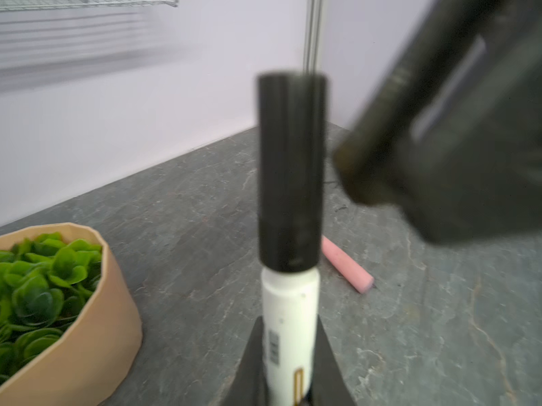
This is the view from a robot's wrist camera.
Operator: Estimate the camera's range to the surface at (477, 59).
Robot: Roughly 0.026m
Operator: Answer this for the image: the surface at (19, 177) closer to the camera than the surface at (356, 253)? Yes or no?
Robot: No
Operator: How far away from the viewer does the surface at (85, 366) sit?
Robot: Roughly 0.178m
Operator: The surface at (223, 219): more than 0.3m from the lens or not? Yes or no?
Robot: Yes
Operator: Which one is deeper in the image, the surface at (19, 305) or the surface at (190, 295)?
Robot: The surface at (190, 295)
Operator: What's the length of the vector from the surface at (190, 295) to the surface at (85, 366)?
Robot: Roughly 0.128m
